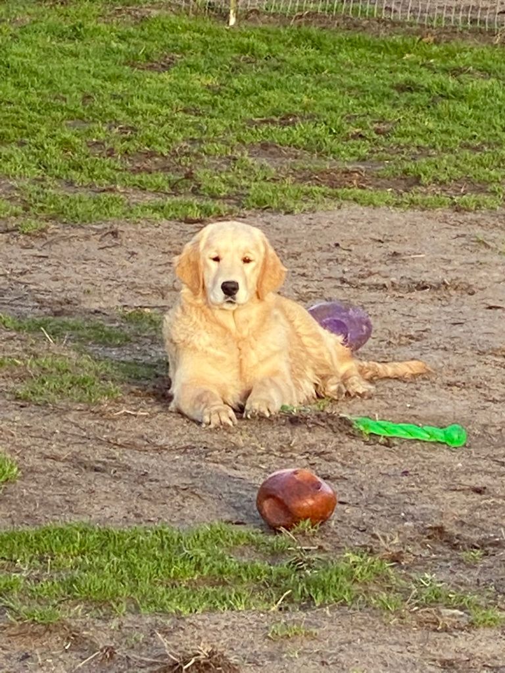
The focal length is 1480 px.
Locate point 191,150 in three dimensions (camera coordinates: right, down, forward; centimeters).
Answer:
(-53, -163, 1297)

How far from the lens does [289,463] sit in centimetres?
597

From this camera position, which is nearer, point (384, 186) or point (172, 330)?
point (172, 330)

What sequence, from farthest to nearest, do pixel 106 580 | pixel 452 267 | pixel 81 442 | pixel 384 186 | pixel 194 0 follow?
pixel 194 0 → pixel 384 186 → pixel 452 267 → pixel 81 442 → pixel 106 580

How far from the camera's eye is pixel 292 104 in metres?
14.5

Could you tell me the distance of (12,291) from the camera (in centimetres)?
911

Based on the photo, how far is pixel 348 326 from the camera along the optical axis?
776 centimetres

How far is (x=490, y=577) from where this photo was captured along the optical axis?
4.70 m

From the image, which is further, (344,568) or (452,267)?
(452,267)

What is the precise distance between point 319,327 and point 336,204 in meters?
4.05

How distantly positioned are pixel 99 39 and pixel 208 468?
11.2m

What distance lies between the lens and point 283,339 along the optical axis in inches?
281

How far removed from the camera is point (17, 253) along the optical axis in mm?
9977

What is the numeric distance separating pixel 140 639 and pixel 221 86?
11.5 meters

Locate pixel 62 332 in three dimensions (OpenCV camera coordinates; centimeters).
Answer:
(-104, -2, 809)

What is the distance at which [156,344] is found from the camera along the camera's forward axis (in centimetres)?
811

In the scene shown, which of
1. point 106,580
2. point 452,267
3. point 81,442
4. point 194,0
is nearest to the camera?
point 106,580

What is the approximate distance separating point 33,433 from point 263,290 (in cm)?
143

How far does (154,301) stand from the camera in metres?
9.05

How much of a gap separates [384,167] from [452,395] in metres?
5.77

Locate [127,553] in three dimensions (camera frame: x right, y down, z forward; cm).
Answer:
(-40, 69, 470)

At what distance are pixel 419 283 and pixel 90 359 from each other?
2886 mm

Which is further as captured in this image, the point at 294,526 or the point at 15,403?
the point at 15,403
